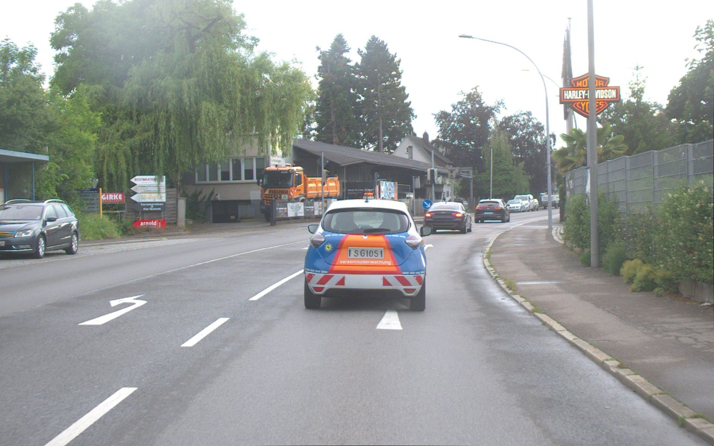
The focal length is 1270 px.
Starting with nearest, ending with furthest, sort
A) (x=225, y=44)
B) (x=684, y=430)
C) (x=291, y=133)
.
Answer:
(x=684, y=430), (x=225, y=44), (x=291, y=133)

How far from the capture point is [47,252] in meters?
31.9

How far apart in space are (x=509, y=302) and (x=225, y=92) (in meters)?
52.0

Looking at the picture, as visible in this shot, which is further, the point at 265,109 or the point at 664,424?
the point at 265,109

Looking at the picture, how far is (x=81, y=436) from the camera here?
8138 mm

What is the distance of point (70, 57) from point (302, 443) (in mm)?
71258

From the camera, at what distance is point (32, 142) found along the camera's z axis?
39.5 m

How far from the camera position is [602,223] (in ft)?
86.4

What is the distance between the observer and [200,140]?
6857 centimetres

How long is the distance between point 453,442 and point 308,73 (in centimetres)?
6652

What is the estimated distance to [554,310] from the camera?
1708 centimetres

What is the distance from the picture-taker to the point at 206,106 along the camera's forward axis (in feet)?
224

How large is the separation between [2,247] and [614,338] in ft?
68.9

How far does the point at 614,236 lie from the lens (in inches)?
1028

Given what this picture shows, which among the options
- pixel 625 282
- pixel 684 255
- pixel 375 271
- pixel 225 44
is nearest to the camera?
pixel 375 271

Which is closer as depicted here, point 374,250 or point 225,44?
point 374,250

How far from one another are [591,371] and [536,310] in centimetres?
642

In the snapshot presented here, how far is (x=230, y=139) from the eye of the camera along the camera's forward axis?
225 feet

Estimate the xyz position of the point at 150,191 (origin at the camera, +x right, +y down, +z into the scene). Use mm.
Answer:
(-10915, -1410, 67923)

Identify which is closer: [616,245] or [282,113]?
[616,245]

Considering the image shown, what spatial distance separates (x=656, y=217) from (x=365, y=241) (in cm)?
651

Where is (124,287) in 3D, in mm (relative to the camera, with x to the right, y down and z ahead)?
(-3860, 1147, 21332)

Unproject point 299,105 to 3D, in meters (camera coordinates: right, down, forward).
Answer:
(-3.12, -6.38, 72.61)
